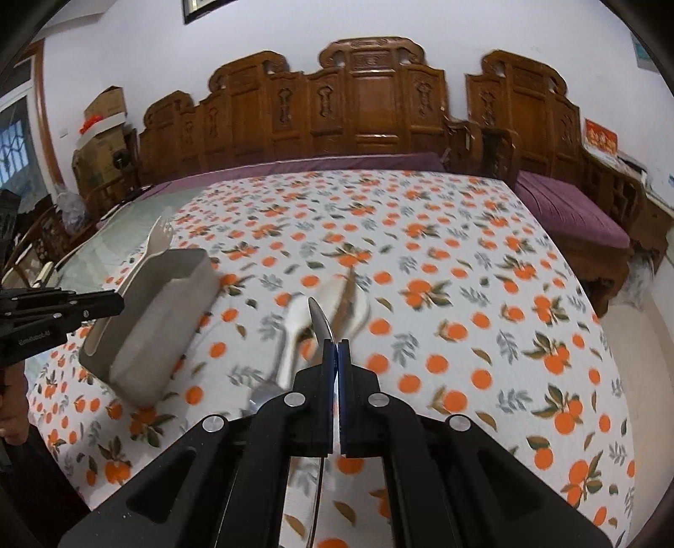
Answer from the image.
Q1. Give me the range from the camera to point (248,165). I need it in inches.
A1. About 48.9 in

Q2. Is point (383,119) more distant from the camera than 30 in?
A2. Yes

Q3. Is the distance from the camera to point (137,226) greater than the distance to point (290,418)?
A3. Yes

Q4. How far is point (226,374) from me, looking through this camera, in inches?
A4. About 9.0 in

